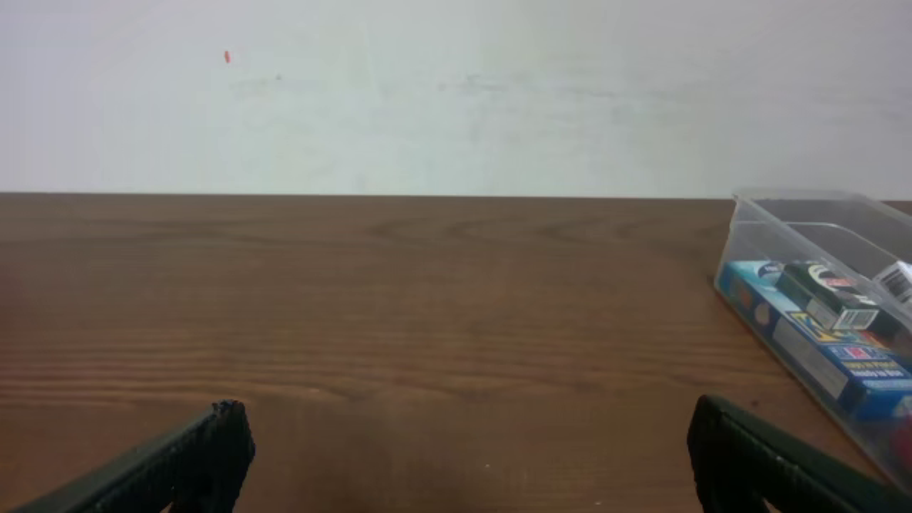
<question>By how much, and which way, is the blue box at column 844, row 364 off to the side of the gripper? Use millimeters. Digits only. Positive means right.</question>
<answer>267</answer>
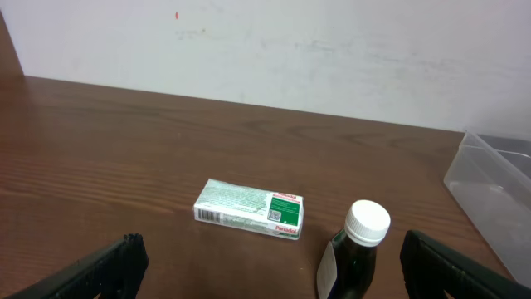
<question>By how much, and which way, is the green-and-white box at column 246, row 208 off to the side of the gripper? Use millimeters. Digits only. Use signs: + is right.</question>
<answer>-24</answer>
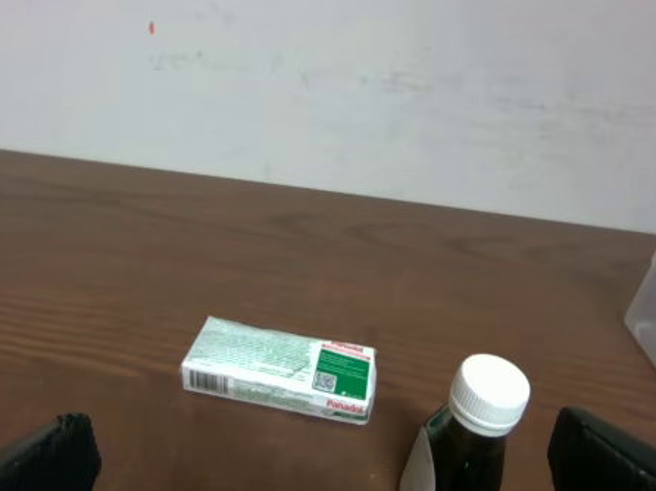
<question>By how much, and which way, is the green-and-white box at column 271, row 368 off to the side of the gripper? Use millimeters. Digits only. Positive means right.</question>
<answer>-26</answer>
